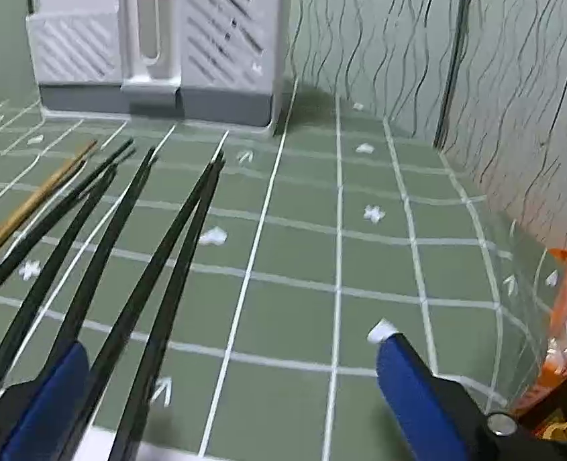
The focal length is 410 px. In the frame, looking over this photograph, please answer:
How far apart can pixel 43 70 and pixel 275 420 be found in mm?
365

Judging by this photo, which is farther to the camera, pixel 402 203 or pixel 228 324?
pixel 402 203

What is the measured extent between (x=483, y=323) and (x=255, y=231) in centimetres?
14.3

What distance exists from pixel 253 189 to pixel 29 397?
0.219 meters

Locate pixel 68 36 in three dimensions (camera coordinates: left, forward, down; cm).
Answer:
(18.8, 30.4, -17.7)

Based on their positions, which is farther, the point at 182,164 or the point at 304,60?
the point at 304,60

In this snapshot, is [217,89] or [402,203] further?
[217,89]

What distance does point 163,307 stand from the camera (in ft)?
0.633

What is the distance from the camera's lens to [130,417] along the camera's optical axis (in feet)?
0.484

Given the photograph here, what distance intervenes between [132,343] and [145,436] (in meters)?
0.048

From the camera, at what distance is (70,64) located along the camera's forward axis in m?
0.321

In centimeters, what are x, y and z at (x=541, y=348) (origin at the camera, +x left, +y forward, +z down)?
(-20.1, 26.3, 8.8)

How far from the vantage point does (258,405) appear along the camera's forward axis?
0.525 ft

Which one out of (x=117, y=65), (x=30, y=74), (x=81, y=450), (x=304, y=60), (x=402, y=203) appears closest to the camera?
(x=81, y=450)

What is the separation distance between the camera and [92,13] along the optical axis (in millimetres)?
290

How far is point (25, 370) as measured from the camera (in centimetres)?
15.3

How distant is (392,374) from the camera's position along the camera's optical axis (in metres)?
0.110

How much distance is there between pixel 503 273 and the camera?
0.237 metres

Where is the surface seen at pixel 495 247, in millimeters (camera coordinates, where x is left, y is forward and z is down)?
(-142, 249, 11)

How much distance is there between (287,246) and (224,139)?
138 millimetres

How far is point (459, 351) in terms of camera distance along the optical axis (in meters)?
0.188

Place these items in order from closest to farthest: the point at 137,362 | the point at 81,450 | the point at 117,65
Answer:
1. the point at 81,450
2. the point at 137,362
3. the point at 117,65

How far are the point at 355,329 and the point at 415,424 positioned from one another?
4.13 inches
